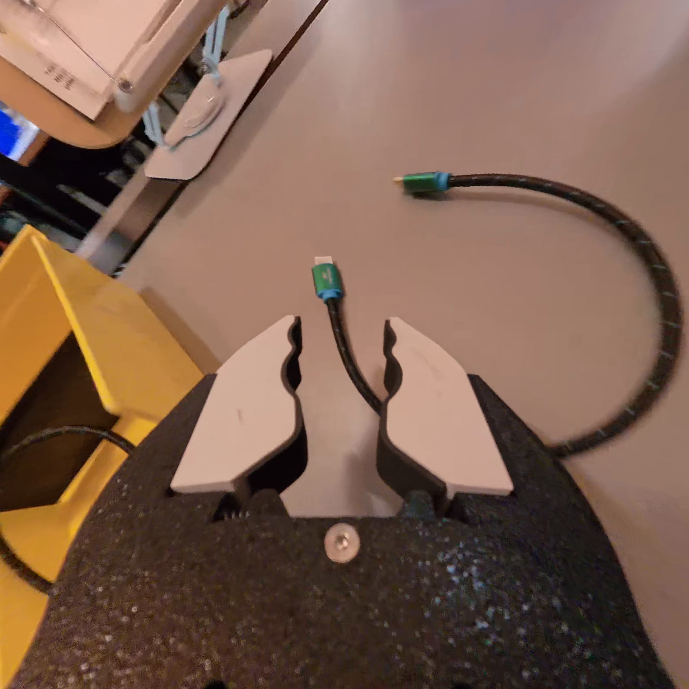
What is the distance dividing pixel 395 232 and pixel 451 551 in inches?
8.20

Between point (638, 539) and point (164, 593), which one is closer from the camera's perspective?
point (164, 593)

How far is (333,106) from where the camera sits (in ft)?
1.000

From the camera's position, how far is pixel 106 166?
1514 millimetres

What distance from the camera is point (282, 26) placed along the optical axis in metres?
0.425

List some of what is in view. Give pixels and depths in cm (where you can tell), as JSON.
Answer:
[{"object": "document stand", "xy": [182, 123], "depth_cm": 43.9}, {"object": "yellow bin", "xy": [97, 328], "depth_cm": 17.5}, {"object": "bench", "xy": [484, 93], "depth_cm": 22.6}, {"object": "black braided cable", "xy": [654, 261]}]

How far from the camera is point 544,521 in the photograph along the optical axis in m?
0.056

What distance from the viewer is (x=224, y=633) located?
4.0 centimetres

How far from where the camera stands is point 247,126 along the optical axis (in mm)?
371

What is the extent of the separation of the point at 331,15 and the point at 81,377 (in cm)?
51.0

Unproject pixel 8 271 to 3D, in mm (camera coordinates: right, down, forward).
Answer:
(-314, -68, 270)

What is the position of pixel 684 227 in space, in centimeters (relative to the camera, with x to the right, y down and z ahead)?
(16.9, -5.8, 14.4)

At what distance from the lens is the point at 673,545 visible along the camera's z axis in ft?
0.367

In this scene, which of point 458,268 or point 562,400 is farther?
point 458,268

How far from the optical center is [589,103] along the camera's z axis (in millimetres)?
187

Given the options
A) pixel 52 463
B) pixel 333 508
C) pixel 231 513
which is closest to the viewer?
pixel 231 513

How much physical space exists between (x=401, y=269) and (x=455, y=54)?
0.215 meters

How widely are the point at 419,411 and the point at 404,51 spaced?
373mm
